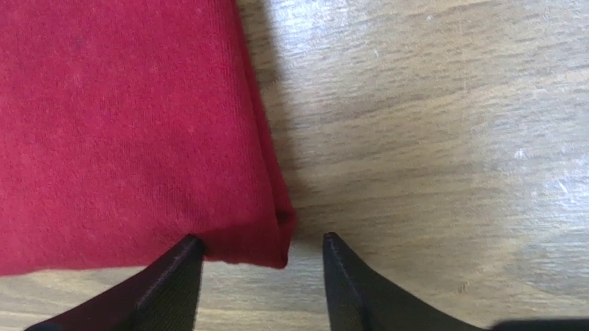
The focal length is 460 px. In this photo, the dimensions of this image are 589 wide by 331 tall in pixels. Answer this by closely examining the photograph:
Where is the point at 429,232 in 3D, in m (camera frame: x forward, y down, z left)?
(0.142, 0.021, -0.041)

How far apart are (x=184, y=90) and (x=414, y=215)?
8.0 cm

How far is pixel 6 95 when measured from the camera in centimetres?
16.3

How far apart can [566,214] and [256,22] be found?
0.104m

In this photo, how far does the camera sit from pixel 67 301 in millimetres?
200

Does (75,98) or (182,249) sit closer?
(182,249)

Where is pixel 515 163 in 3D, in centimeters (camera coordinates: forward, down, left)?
(12.9, 0.0, -6.1)

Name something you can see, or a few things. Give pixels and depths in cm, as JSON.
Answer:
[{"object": "shirt", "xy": [38, 87], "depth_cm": 15.8}]

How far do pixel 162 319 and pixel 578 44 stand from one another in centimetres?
11.8

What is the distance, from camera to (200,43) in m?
0.136

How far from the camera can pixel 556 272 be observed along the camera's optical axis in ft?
0.443

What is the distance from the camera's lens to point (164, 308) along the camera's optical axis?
0.096 meters

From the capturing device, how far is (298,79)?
13.9cm

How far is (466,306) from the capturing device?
146 mm

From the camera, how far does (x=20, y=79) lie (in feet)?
0.523

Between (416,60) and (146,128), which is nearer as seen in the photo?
(416,60)

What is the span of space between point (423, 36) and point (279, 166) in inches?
2.28
